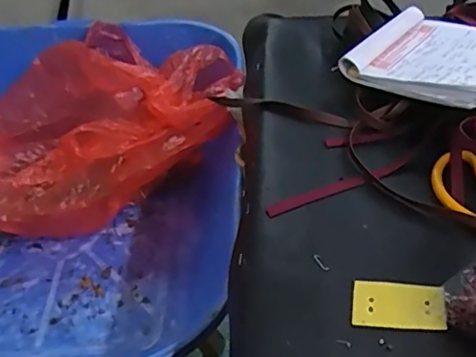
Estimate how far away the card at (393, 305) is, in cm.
41.3
